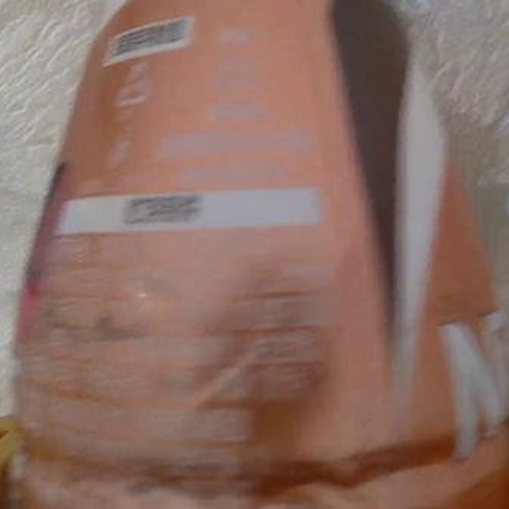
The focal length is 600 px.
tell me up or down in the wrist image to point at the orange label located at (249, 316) Up
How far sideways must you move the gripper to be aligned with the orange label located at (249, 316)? 0.3 cm left
